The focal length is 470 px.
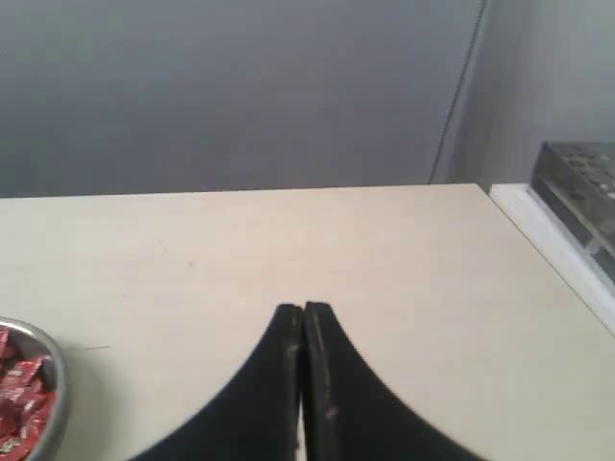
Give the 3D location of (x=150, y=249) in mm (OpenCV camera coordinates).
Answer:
(-196, 49, 598)

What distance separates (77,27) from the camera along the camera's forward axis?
2.710 feet

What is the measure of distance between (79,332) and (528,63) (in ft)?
2.739

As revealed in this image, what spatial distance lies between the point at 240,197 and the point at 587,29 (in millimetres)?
603

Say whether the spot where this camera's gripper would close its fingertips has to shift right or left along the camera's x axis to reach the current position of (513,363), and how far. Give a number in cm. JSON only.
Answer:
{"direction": "right", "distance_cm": 19.9}

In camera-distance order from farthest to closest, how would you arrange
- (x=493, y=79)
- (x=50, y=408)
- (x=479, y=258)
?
(x=493, y=79) → (x=479, y=258) → (x=50, y=408)

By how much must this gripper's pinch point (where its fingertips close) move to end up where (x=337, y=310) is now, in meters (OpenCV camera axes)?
(0.035, 0.076, 0.391)

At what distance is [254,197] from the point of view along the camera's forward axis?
2.348 feet

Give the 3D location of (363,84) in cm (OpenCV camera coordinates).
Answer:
(11.4, -24.7, 93.5)

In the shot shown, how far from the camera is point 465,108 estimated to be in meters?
1.004

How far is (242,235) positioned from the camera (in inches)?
24.70

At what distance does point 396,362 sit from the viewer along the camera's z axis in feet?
1.486

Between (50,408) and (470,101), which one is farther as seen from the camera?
(470,101)

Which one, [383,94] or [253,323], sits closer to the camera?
[253,323]

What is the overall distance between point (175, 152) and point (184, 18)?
0.853 feet

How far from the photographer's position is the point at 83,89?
88.7cm

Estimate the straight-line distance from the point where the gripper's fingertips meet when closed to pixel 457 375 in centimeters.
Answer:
37.2

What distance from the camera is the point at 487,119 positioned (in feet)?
3.236

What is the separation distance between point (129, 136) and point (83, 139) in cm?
9.0

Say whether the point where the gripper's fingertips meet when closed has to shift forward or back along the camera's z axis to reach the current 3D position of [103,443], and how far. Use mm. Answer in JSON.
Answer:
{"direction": "forward", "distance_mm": 258}

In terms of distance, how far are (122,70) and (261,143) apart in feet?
0.950

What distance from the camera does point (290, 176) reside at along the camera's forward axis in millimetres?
1024

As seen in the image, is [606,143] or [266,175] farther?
[266,175]

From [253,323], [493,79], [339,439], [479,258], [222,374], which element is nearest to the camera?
[339,439]

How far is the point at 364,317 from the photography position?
0.503 meters

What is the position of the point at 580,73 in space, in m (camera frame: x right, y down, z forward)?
(0.446, -0.222, 0.776)

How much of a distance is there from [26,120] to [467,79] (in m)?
0.869
